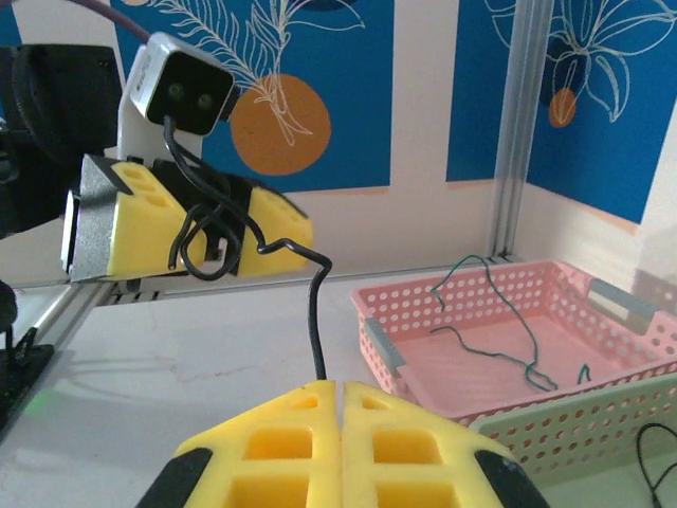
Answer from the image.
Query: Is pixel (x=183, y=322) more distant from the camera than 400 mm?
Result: yes
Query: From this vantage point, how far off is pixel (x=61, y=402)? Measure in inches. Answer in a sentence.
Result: In camera coordinates, pixel (x=61, y=402) has a depth of 16.9 in.
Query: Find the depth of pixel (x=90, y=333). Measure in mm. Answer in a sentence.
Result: The depth of pixel (x=90, y=333) is 549 mm.
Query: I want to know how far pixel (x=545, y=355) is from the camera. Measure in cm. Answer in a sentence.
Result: The estimated depth of pixel (x=545, y=355) from the camera is 48.5 cm.
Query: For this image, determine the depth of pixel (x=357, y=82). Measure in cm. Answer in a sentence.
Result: The camera is separated from pixel (x=357, y=82) by 66.6 cm.
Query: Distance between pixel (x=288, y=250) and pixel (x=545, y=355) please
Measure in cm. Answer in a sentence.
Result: The estimated distance from pixel (x=545, y=355) to pixel (x=288, y=250) is 38.8 cm.
